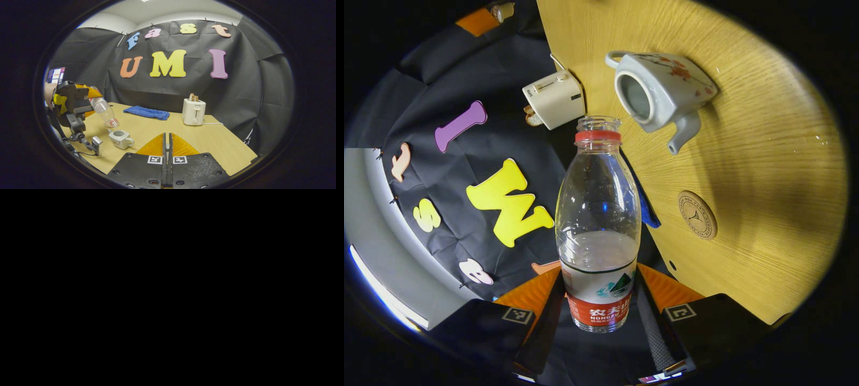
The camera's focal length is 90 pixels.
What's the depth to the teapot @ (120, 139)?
186 mm
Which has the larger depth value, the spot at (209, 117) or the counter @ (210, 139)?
the spot at (209, 117)
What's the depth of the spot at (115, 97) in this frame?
910 mm
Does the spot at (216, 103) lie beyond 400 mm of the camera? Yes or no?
yes
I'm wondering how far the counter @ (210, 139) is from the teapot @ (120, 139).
363 mm
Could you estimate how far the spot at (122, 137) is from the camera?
197 mm
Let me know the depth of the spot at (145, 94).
786 mm
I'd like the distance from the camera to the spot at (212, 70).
560 mm
